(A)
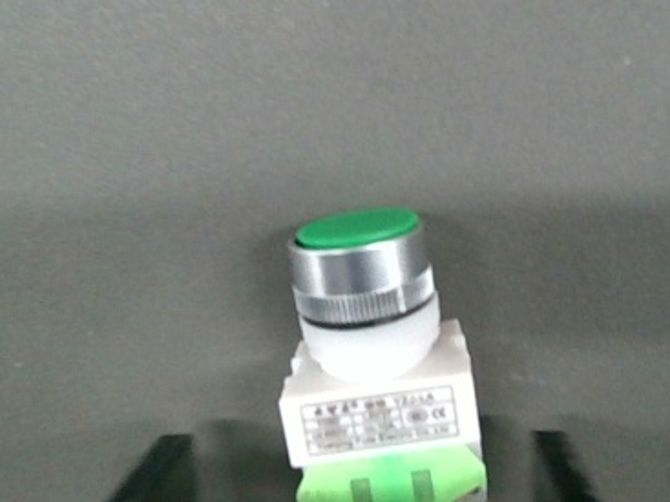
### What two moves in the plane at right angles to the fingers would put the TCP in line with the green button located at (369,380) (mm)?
Right by 3 mm, up by 35 mm.

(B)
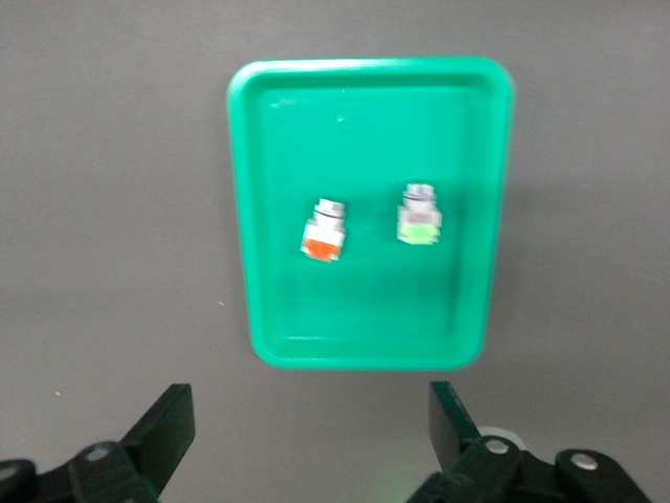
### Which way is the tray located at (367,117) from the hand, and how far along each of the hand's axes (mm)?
Right by 39 mm, up by 179 mm, forward by 257 mm.

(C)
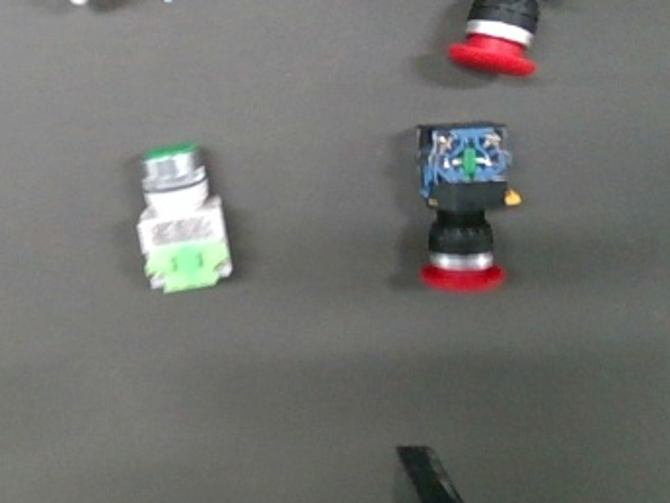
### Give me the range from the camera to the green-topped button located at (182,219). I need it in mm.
335 mm.

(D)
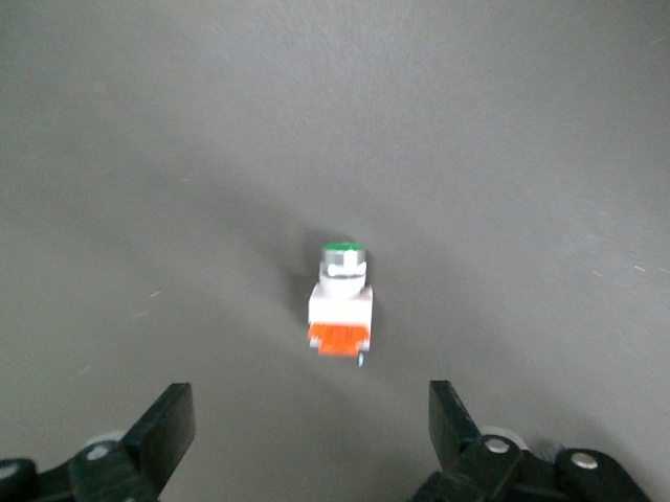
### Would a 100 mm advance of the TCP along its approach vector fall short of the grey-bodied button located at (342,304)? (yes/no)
No.

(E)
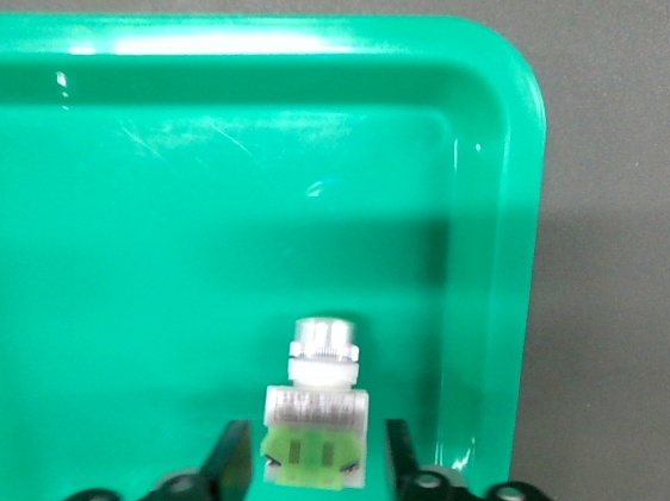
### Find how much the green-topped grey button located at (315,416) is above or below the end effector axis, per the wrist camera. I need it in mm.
Up by 12 mm.

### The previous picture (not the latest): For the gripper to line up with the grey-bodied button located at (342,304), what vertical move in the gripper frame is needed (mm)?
Up by 27 mm.

